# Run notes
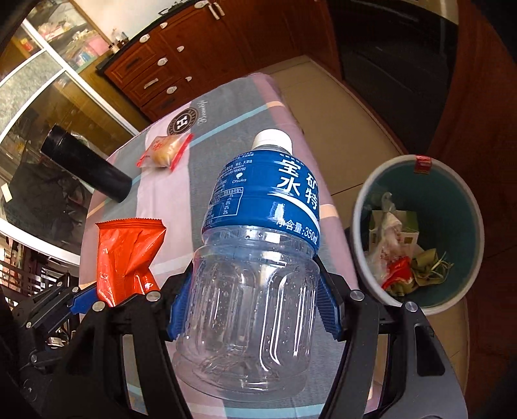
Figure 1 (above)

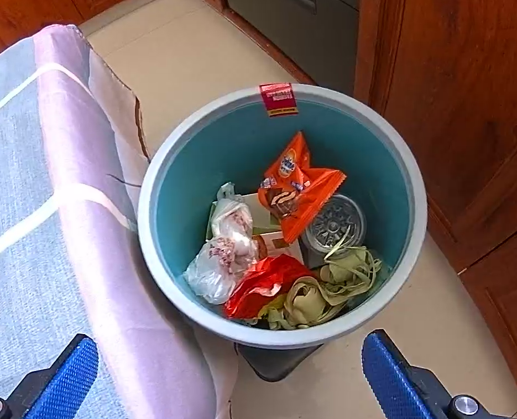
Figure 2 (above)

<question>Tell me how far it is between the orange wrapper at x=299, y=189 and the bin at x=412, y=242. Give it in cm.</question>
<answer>12.5</answer>
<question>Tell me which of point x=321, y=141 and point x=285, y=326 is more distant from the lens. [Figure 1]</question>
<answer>point x=321, y=141</answer>
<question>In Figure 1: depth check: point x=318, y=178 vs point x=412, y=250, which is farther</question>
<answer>point x=412, y=250</answer>
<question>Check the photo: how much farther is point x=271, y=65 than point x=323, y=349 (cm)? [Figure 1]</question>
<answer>97.5</answer>
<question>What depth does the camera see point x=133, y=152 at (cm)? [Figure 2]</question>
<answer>43.2</answer>
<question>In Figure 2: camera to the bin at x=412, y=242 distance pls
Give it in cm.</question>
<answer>22.9</answer>
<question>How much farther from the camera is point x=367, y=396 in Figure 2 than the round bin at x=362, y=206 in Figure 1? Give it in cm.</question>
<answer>29.8</answer>
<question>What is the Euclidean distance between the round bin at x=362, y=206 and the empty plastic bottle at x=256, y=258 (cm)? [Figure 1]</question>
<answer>22.7</answer>
